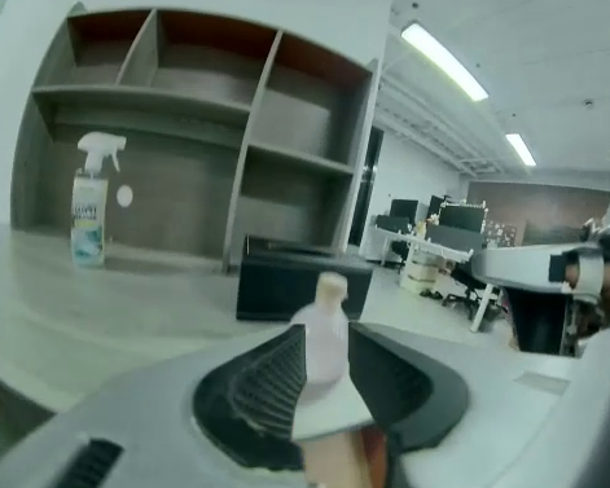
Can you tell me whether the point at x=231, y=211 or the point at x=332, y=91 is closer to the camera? point at x=231, y=211
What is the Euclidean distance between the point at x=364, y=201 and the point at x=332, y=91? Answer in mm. 3159
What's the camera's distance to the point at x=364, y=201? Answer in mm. 3437
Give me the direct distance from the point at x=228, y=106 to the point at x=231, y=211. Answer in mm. 209
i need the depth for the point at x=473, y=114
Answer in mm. 1943
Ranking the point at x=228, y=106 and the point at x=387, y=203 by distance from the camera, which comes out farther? point at x=387, y=203
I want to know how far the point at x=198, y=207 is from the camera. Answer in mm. 451
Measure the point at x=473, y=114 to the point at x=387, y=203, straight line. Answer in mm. 2133
